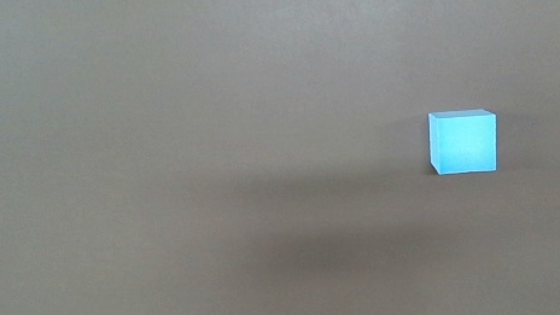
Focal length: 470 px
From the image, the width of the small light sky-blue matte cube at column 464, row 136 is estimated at 70 millimeters.
